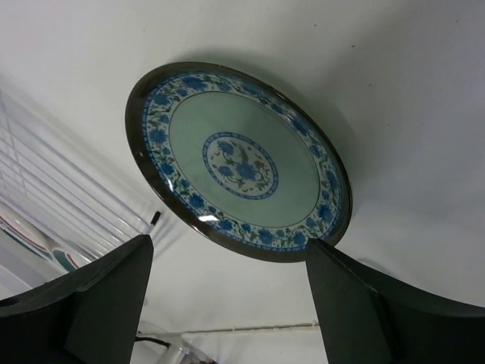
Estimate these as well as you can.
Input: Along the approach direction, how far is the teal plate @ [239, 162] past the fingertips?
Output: 6.5 cm
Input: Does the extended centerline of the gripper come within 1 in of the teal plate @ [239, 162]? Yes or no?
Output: yes
